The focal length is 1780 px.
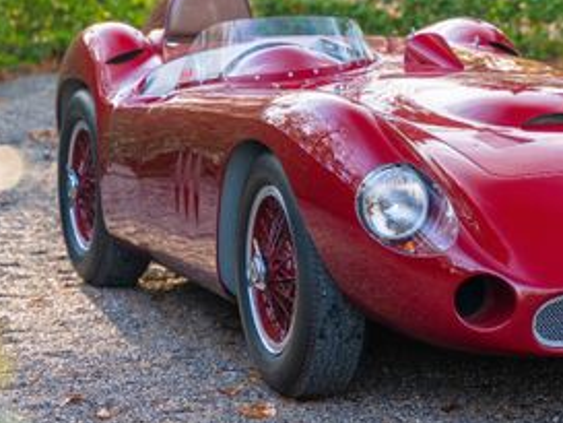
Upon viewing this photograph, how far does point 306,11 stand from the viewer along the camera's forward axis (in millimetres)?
17024

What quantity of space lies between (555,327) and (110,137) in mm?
2573

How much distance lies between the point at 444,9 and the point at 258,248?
11052mm

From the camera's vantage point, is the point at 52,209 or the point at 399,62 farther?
the point at 52,209

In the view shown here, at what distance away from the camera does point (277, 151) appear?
521 centimetres

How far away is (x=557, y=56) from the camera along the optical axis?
15.7 meters

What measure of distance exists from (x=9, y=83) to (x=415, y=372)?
11229 mm

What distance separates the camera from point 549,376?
17.9 feet

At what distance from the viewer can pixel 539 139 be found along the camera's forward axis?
5091mm

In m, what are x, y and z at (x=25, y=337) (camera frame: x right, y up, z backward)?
(-0.89, -0.44, -6.32)

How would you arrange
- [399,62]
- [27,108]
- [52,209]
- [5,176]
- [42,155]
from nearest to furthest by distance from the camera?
1. [5,176]
2. [399,62]
3. [52,209]
4. [42,155]
5. [27,108]

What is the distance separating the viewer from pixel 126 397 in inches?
213

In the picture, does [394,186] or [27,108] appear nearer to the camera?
[394,186]

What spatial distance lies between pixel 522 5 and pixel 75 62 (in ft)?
29.4

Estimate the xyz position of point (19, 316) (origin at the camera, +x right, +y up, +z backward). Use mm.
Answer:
(-972, -391, -6725)

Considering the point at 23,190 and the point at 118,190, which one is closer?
the point at 118,190

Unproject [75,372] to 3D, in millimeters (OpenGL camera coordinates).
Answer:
(-655, -513, -5750)

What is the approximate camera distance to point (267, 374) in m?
5.36

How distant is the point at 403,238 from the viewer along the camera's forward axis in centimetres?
481

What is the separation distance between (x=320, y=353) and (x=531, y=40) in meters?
11.1

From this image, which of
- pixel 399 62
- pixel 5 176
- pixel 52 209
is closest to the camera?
pixel 5 176

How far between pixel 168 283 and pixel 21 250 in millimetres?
1086

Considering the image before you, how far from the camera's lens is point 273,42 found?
6.30 meters
